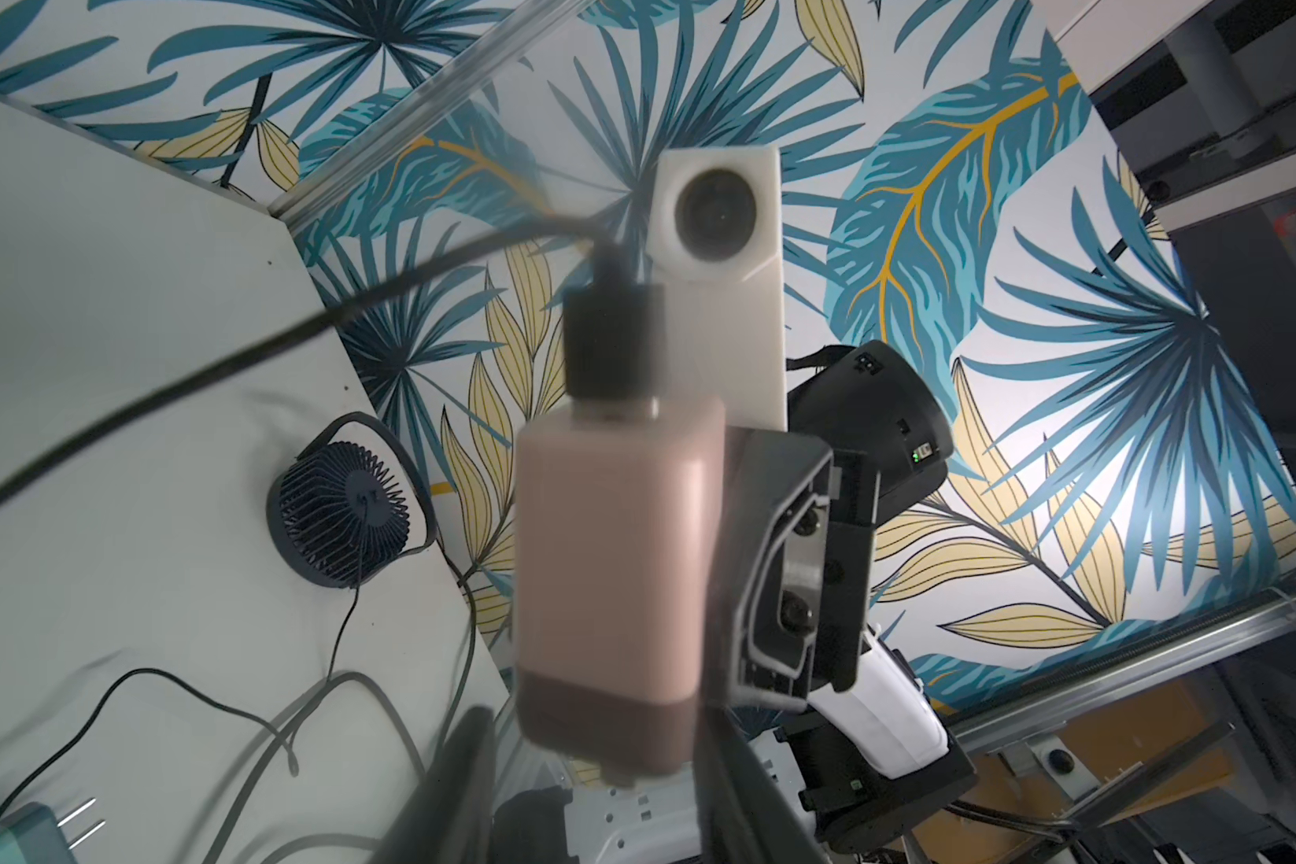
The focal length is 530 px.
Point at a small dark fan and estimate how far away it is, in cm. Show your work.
Pixel: (348, 511)
Edges: (310, 445), (379, 571)
Apparent span = √((379 - 310)² + (571 - 445)²) = 144 px
Actual span ≈ 13.5 cm
Depth = focal length · actual span / apparent span = 530 · 13.5 / 144 = 49.7 cm
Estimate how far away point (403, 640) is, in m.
0.587
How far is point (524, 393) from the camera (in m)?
0.752
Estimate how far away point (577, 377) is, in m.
0.069
